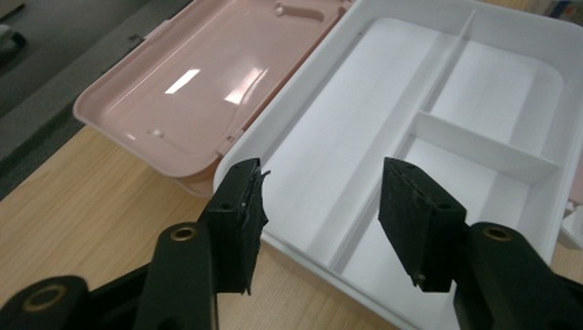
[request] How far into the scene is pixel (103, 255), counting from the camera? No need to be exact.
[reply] From the lens, pixel (103, 255) is about 284 mm away.
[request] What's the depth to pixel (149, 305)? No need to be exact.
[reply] Pixel (149, 305) appears at a camera distance of 49 mm.
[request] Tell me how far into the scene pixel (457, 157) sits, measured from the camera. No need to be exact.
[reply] The z-distance from the camera to pixel (457, 157) is 198 mm.
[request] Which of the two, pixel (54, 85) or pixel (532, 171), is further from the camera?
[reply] Between pixel (54, 85) and pixel (532, 171), the one lying at greater depth is pixel (54, 85).
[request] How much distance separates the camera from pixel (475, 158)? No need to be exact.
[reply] The distance between the camera and pixel (475, 158) comes out to 193 mm.
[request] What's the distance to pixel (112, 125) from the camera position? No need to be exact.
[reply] The z-distance from the camera to pixel (112, 125) is 243 mm.
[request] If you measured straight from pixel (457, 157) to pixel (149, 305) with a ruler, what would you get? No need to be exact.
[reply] The actual distance between pixel (457, 157) and pixel (149, 305) is close to 202 mm.
